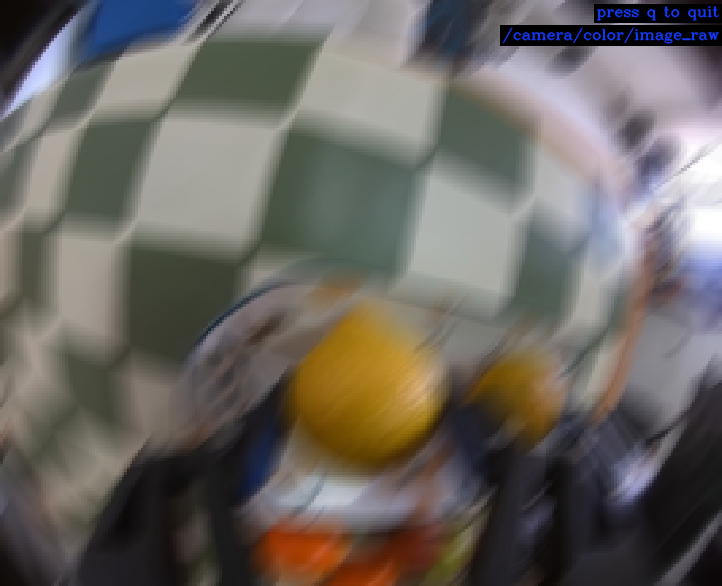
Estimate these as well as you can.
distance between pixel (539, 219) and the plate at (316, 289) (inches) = 6
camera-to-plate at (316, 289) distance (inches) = 5
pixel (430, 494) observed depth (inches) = 7
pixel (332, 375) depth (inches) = 3
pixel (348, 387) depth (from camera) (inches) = 3
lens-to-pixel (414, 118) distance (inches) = 5
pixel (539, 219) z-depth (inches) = 6
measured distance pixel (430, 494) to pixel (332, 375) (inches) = 6
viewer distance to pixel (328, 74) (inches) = 5
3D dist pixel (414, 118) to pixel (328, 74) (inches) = 2
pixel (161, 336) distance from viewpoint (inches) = 5
